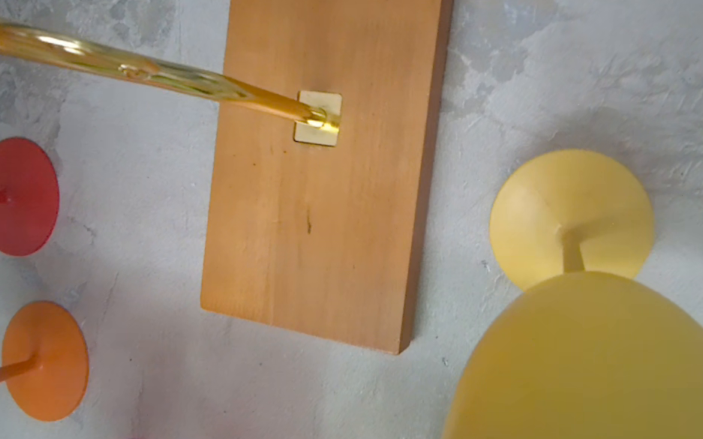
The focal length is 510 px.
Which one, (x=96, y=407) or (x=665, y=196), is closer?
(x=665, y=196)

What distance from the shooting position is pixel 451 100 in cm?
26.0

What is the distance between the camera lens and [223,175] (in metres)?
0.30

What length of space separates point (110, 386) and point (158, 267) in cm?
8.3

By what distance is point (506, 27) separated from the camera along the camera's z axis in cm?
24.5

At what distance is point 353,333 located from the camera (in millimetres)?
266

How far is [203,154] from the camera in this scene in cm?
33.0

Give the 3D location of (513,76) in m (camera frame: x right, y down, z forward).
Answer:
(0.083, -0.068, 0.245)

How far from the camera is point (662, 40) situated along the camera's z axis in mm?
213

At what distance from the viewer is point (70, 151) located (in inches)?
14.84

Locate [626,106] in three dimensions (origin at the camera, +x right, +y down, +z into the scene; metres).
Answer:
(0.132, -0.051, 0.221)

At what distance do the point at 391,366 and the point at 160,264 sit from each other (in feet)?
0.53

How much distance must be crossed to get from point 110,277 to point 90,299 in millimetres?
22

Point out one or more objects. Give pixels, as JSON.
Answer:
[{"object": "yellow wine glass", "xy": [600, 387]}, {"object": "wine glass rack", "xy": [319, 199]}]

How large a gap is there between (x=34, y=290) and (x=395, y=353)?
27.0cm

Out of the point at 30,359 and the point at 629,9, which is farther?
the point at 30,359

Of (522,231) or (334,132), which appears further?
(334,132)

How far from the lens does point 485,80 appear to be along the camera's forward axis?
251 mm
